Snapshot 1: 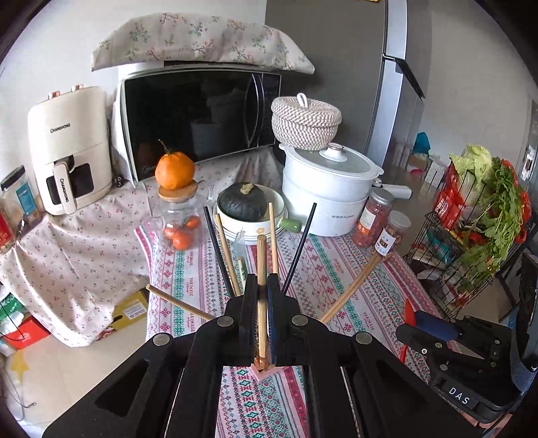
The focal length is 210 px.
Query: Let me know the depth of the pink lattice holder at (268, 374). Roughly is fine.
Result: 178 millimeters
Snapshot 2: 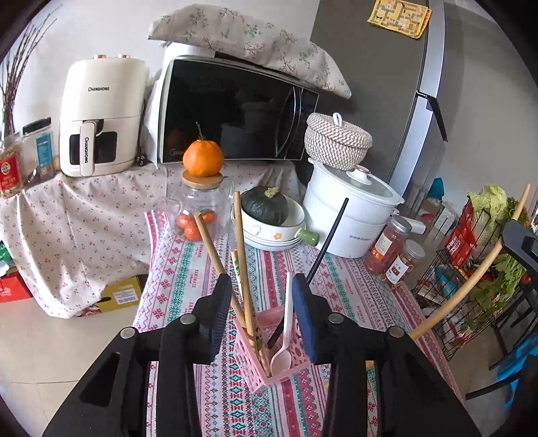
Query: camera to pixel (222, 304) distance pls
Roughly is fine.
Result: 91 millimeters
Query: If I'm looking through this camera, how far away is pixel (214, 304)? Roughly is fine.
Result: 87 millimeters
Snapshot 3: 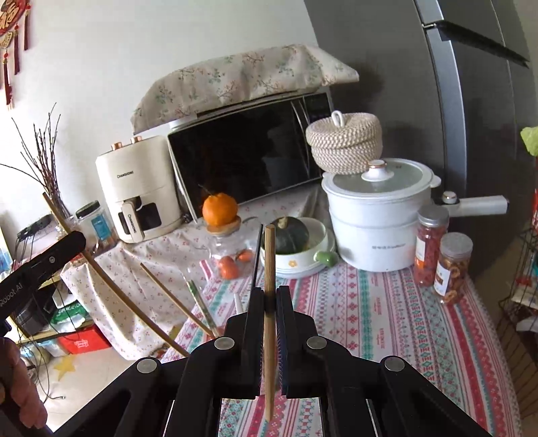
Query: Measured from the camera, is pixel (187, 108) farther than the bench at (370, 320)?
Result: yes
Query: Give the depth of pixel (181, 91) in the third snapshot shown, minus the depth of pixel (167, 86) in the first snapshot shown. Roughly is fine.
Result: 172 millimeters
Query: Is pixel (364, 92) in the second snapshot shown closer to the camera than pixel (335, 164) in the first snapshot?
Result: no
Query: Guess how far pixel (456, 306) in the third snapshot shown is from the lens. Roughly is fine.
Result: 337 millimeters
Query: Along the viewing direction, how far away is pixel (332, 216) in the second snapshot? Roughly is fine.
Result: 429 millimeters
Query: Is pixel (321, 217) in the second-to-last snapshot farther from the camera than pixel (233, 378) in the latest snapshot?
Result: yes
